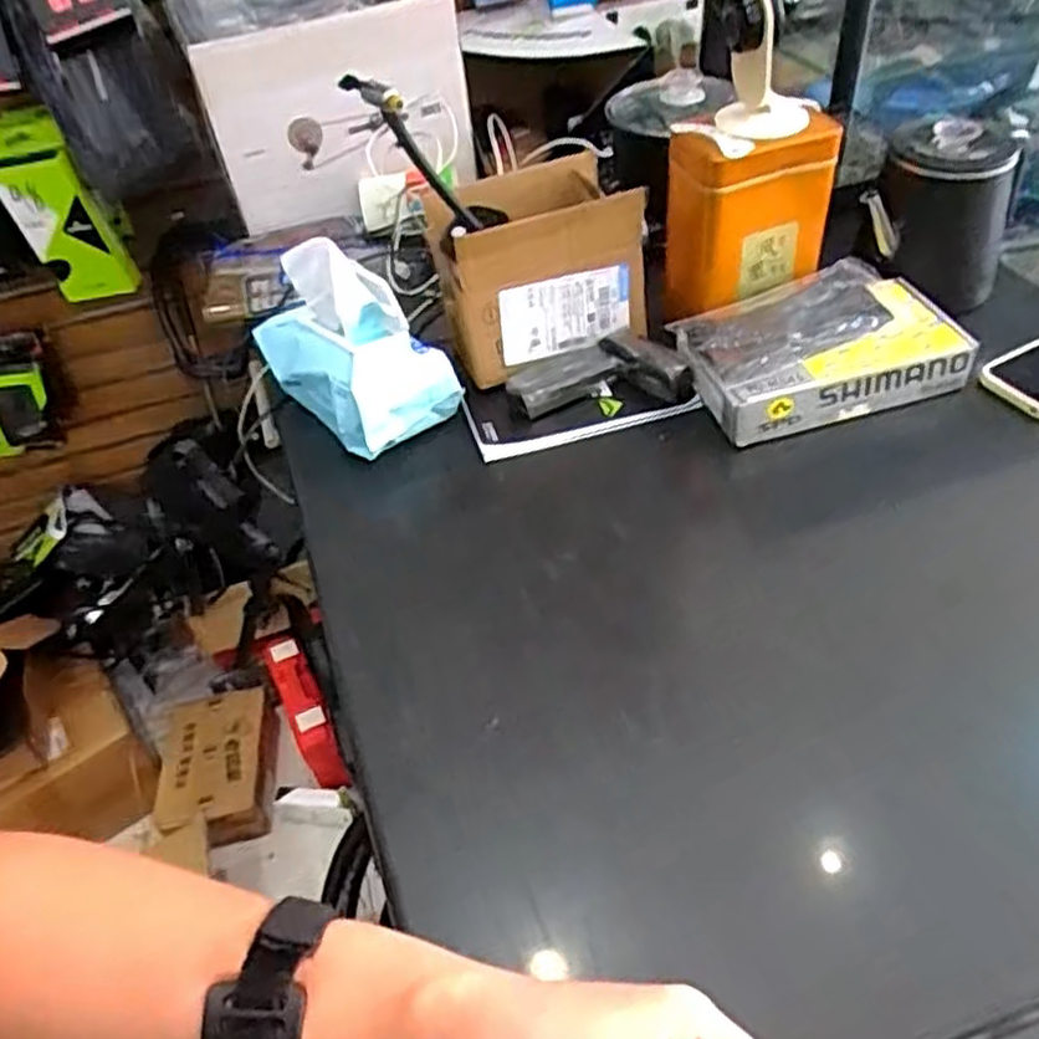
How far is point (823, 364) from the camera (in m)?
0.77
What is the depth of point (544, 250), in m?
0.78
